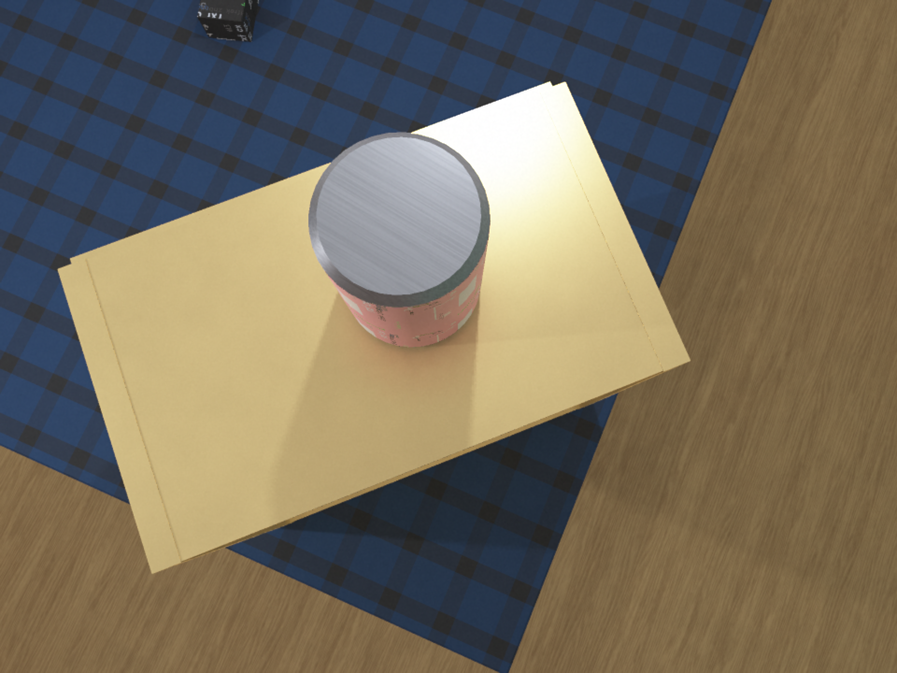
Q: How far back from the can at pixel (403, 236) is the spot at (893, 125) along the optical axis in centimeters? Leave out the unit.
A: 131.4
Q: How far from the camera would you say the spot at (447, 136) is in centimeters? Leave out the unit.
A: 42.1
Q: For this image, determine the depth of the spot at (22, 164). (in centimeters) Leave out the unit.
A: 71.3
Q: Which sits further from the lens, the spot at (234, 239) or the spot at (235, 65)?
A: spot at (235, 65)
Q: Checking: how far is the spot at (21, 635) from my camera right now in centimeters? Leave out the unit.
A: 144.1
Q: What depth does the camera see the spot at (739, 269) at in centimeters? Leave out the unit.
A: 155.8
